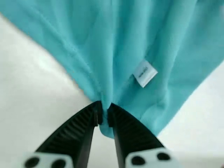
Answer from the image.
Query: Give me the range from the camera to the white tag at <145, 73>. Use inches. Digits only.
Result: 5
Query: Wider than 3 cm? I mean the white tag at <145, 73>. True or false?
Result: false
